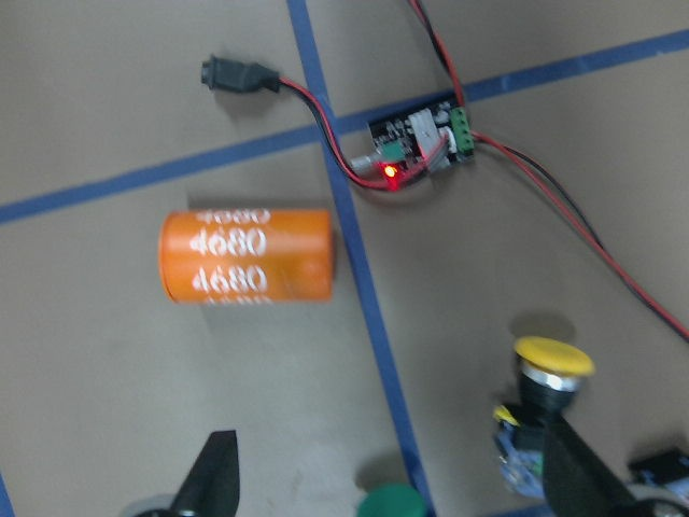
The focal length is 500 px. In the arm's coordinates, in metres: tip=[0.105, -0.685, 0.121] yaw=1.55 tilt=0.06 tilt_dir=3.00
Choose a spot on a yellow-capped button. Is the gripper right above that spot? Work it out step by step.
Yellow-capped button: at (551, 355)
Going straight down, the gripper lands at: (369, 349)
Offset right in the image ≈ 0.092 m
Offset up in the image ≈ 0.001 m
Image right, in the arm's axes = (cos(yaw), sin(yaw)) = (cos(1.55), sin(1.55)) = (0.021, 1.000)
Image up, in the arm's axes = (-sin(yaw), cos(yaw)) = (-1.000, 0.021)
Move = offset right · image right + offset up · image up = 0.092 · (0.021, 1.000) + 0.001 · (-1.000, 0.021) = (0.001, 0.092) m
New position = tip + move = (0.105, -0.685) + (0.001, 0.092) = (0.106, -0.593) m
Length of the move = √(0.001² + 0.092²) = 0.092 m
Lined up (within 0.02 m)? 0.092 ≥ 0.02, so no
